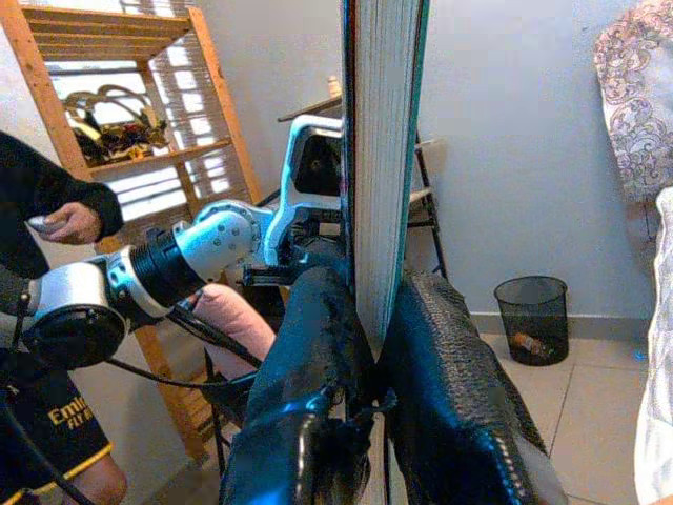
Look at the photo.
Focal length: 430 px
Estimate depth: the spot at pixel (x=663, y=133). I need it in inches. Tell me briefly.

The camera sees the spot at pixel (x=663, y=133) at a depth of 40.0 inches.

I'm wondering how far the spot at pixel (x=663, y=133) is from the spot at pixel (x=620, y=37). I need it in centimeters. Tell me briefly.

The distance from the spot at pixel (x=620, y=37) to the spot at pixel (x=663, y=133) is 26.9 centimeters.

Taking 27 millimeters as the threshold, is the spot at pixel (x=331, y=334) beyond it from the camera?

yes

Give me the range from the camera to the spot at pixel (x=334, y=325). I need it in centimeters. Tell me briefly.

The spot at pixel (x=334, y=325) is at a depth of 6.7 centimeters.

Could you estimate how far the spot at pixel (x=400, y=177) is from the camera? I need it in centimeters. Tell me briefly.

Measured from the camera, the spot at pixel (x=400, y=177) is 6.5 centimeters away.

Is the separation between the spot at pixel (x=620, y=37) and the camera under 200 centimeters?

yes

